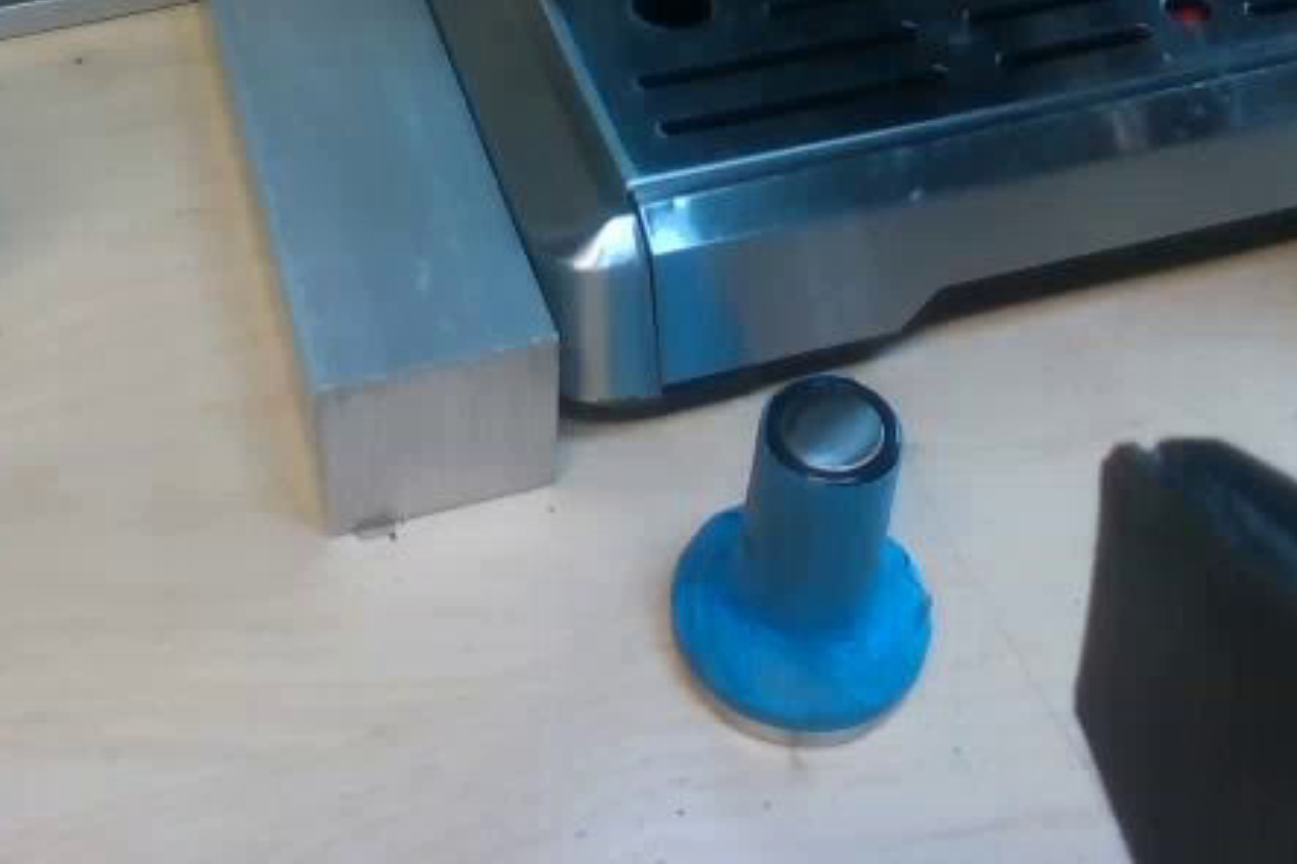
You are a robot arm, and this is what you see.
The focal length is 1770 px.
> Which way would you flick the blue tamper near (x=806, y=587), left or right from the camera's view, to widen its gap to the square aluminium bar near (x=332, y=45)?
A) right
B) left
A) right
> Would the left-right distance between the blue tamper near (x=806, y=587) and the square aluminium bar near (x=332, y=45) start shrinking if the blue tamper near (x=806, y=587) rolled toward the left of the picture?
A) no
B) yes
B) yes
